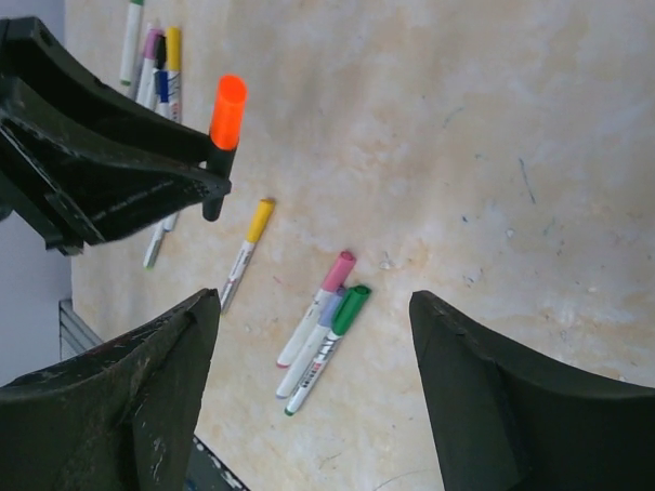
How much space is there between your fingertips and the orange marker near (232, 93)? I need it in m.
0.127 m.

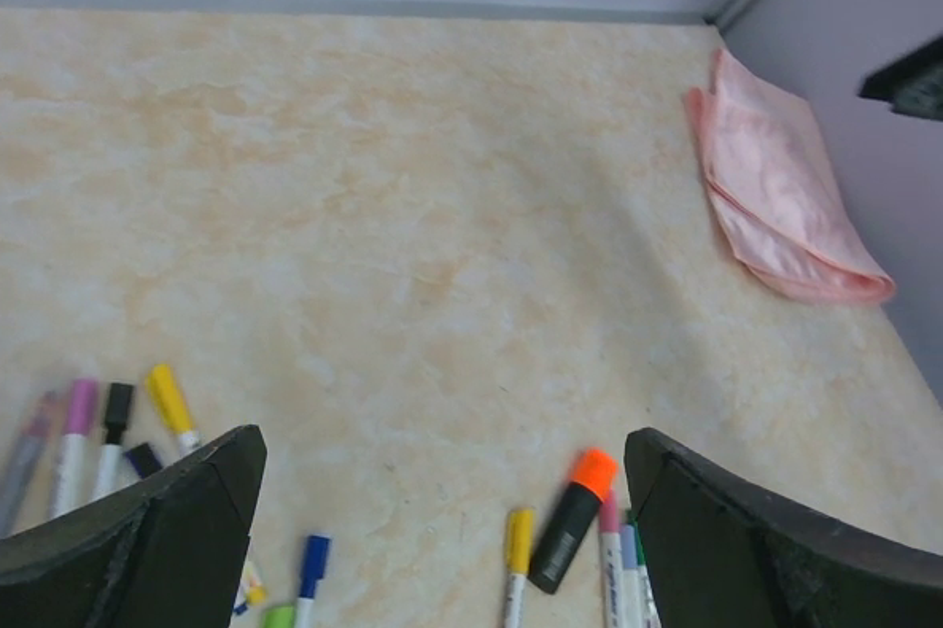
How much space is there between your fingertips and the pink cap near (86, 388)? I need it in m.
0.257 m.

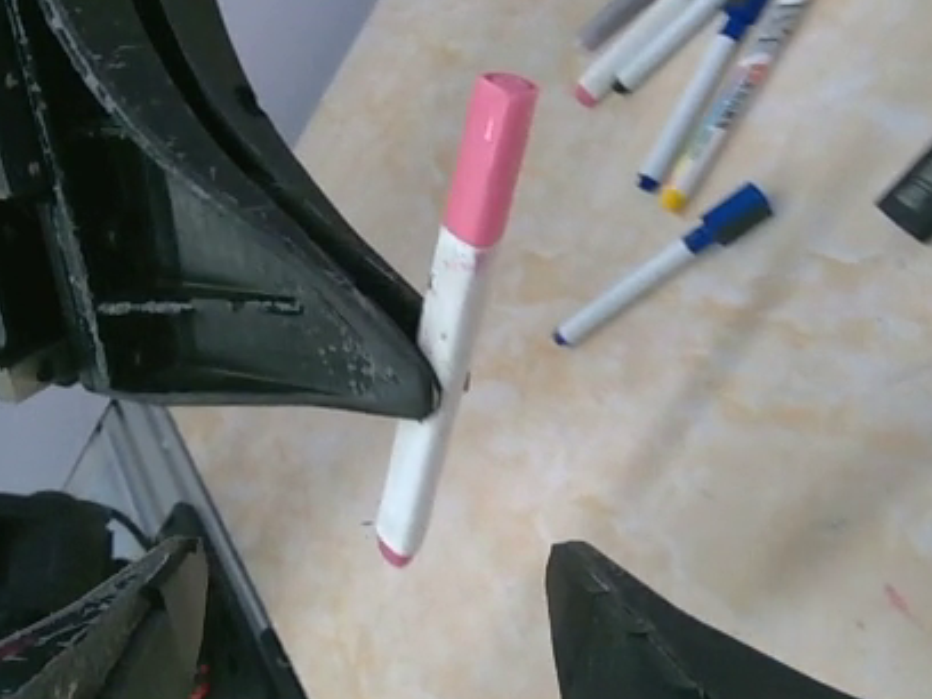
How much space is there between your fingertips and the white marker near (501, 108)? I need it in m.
0.081 m.

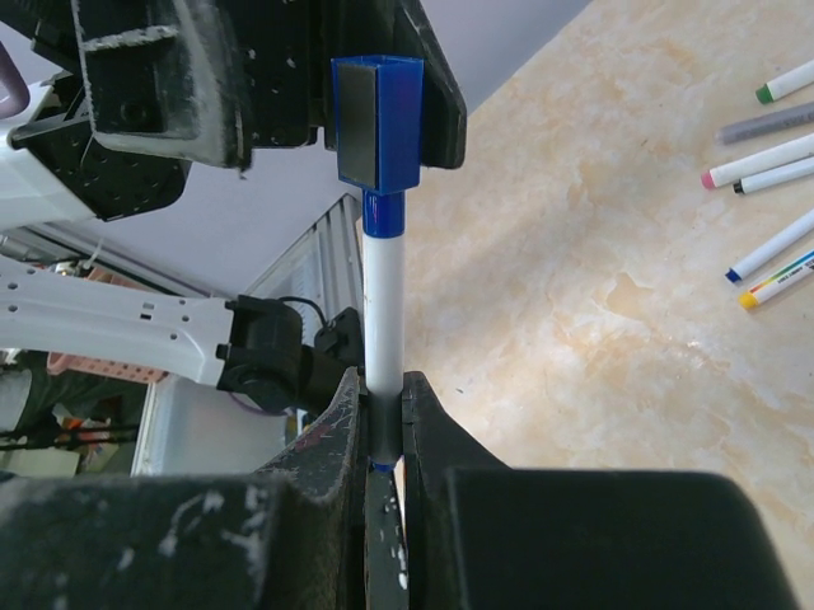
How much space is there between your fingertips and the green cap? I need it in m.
0.347 m.

